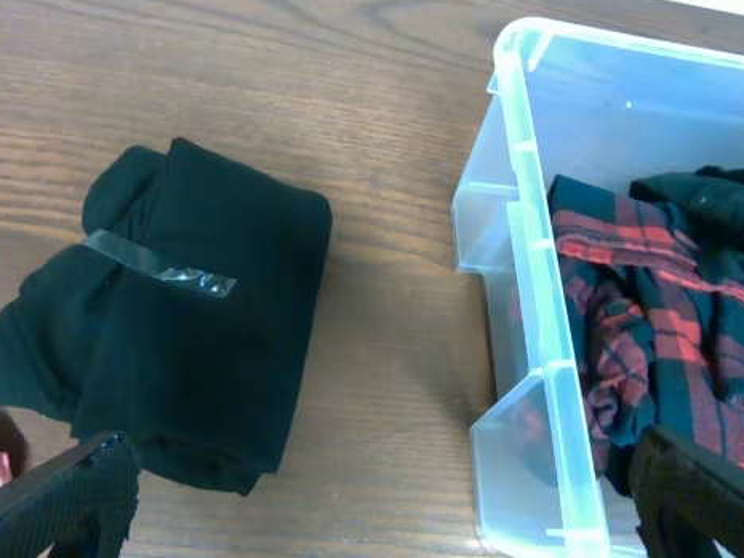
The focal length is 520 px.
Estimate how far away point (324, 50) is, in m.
0.422
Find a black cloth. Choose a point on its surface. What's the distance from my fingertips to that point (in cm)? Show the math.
Where the fingertips would meet: pixel (368, 455), depth ≈ 9.5 cm
Black cloth: pixel (116, 350), depth ≈ 24.1 cm
Ahead = object depth - fingertip depth = 24.1 - 9.5 = 14.6 cm
Right of the fingertips ≈ -11.9 cm
Down from the fingertips ≈ 0.3 cm
Distance = √(ahead² + right² + down²) = √(14.6² + (-11.9)² + 0.3²) = 18.8 cm
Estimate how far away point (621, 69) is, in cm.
28.6
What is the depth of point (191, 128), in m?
0.365
